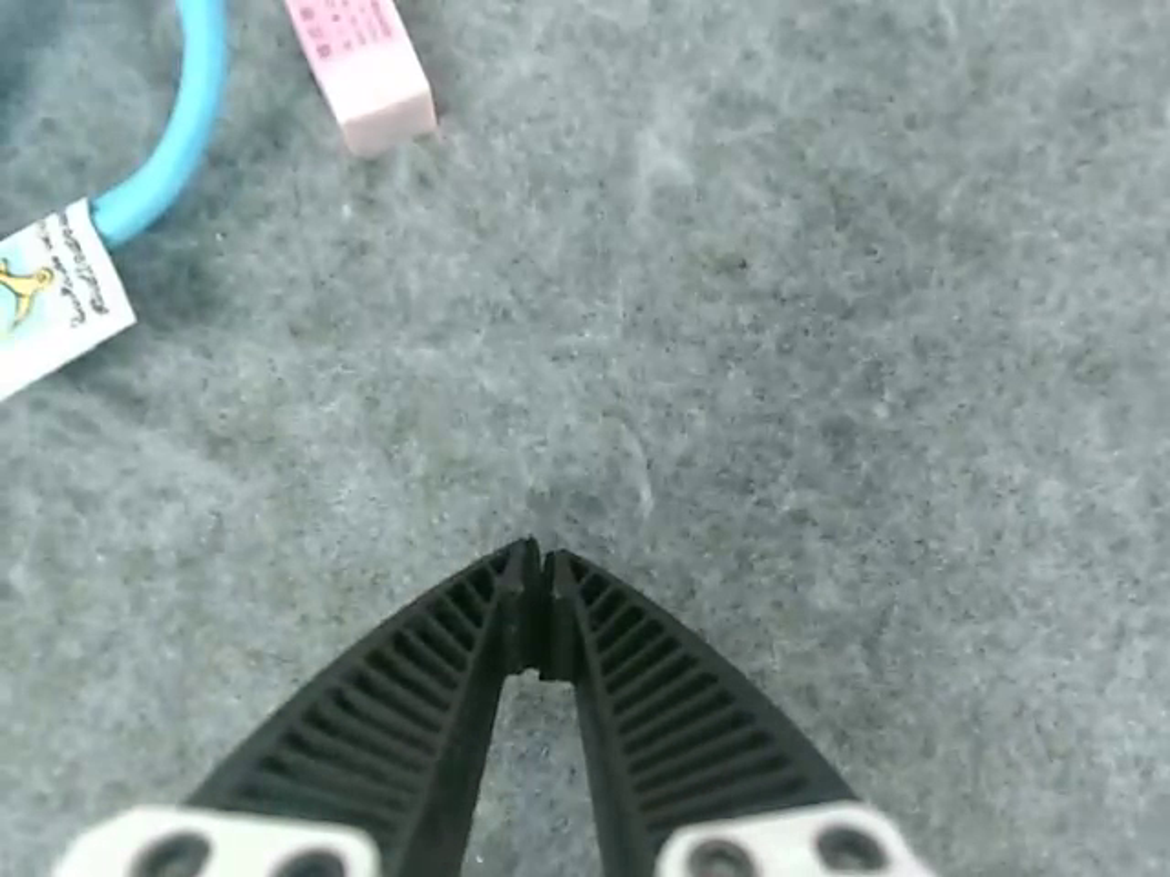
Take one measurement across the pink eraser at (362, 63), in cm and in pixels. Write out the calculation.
Actual size ≈ 1.6 cm
Edges: (317, 84), (409, 43)
Size in the image = √((409 − 317)² + (84 − 43)²) = 101 px
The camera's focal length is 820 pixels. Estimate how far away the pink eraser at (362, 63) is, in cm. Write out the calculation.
Distance = focal length × actual size ÷ size in the image = 820 × 1.6 ÷ 101 = 13.0 cm
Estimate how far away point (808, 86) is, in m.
0.15
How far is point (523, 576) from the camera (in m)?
0.12
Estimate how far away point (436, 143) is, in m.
0.14
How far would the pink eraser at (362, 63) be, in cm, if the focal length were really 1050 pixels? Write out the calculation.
Distance = focal length × actual size ÷ size in the image = 1050 × 1.6 ÷ 101 = 16.6 cm
